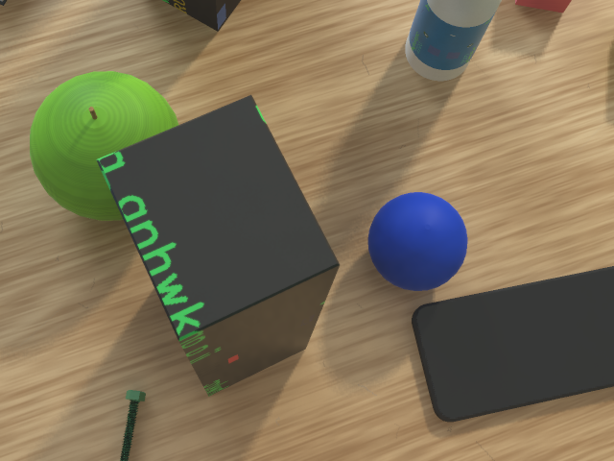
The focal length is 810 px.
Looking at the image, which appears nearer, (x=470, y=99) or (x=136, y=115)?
(x=136, y=115)

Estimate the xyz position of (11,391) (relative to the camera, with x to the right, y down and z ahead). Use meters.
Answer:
(-0.166, 0.090, 0.454)

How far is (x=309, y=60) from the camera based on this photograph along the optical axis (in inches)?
20.73

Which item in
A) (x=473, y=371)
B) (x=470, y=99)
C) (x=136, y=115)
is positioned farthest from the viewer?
(x=470, y=99)

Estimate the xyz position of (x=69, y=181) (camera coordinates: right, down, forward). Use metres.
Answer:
(-0.125, -0.025, 0.425)

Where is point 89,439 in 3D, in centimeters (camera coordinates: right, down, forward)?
(-12.1, 11.6, 44.9)

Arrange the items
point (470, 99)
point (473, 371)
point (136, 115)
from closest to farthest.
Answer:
1. point (136, 115)
2. point (473, 371)
3. point (470, 99)

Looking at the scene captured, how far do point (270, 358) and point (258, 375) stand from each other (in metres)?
0.036

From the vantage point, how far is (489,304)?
1.567 feet

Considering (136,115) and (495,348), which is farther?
(495,348)

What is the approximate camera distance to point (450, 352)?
1.535 feet

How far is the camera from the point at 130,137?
424 mm

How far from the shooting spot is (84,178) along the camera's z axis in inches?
16.65

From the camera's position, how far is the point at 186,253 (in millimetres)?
282

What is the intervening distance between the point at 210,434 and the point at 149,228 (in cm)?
20.5

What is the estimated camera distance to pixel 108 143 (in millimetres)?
420

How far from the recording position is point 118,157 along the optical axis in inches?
11.46

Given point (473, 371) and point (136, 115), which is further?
point (473, 371)

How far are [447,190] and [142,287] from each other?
196 mm

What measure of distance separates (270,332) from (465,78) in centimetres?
25.9

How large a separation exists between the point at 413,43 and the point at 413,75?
25mm

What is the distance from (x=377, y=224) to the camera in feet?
1.488

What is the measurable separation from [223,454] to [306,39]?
266 mm
